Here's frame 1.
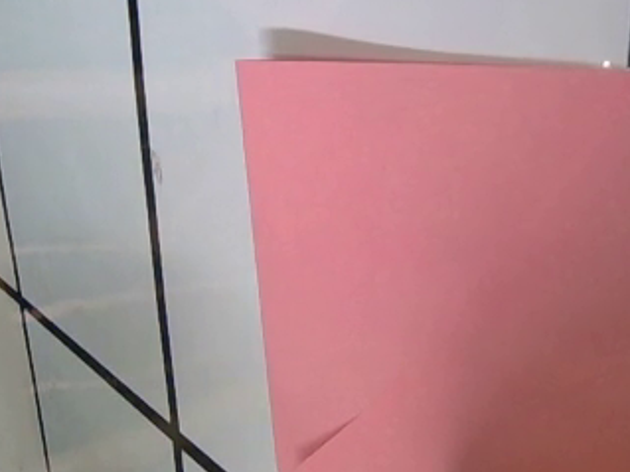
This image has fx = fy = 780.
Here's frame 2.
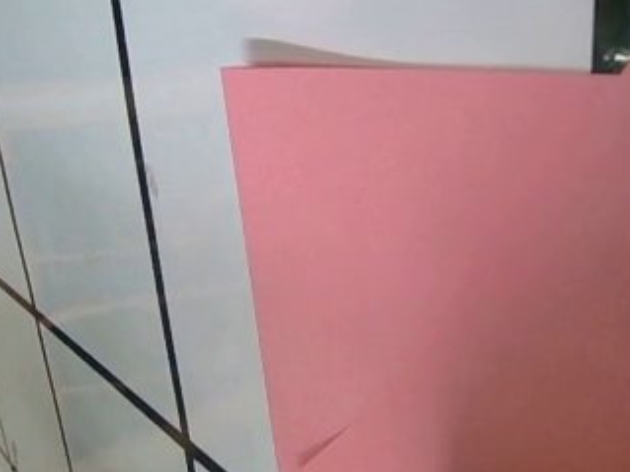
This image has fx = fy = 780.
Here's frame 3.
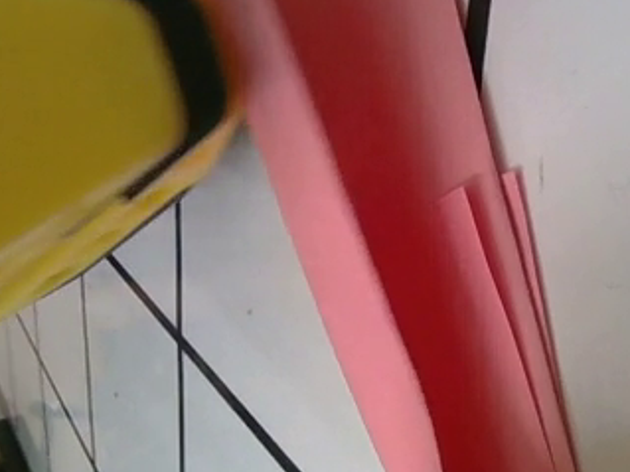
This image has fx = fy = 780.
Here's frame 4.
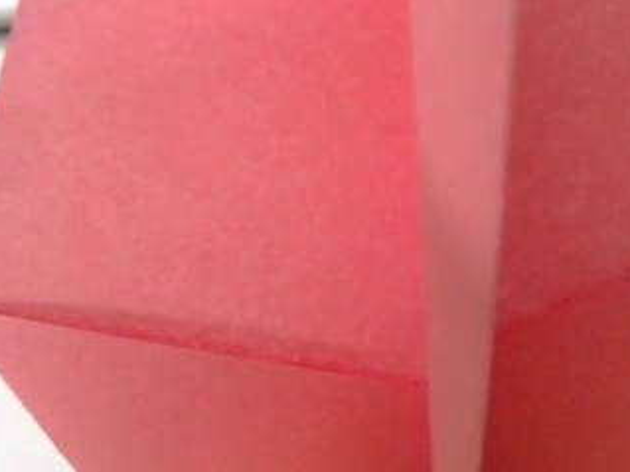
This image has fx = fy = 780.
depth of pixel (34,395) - 7.8 centimetres
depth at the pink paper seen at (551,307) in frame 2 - 7.0 centimetres
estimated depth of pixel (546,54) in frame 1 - 6.9 centimetres
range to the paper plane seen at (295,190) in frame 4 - 6.9 centimetres
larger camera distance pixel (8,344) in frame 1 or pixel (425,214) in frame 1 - pixel (8,344) in frame 1
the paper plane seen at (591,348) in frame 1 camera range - 7.1 centimetres
